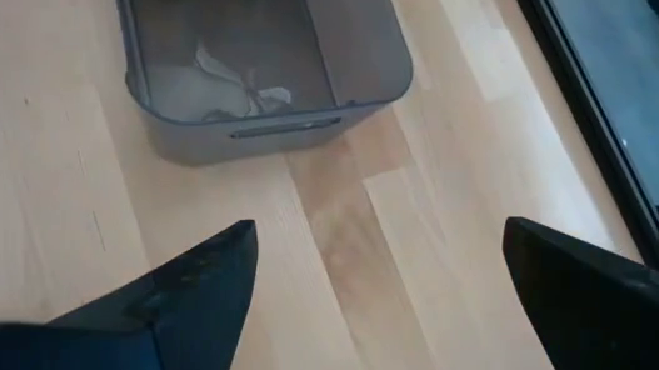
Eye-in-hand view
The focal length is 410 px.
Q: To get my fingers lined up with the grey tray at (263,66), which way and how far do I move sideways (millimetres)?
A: Left: 62 mm.
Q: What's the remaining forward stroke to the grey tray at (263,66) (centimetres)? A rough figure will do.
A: 19 cm.
